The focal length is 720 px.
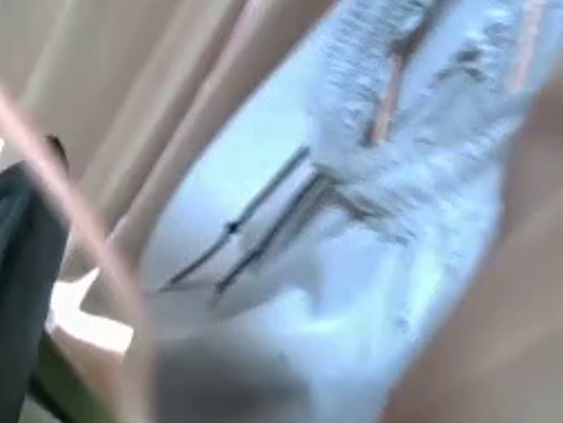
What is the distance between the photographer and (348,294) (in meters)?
0.32

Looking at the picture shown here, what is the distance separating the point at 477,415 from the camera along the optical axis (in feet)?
2.64

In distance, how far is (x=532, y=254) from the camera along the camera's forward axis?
2.187ft

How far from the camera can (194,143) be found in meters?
0.86

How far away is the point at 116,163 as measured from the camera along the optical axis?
988 mm

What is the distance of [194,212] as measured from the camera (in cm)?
55.3
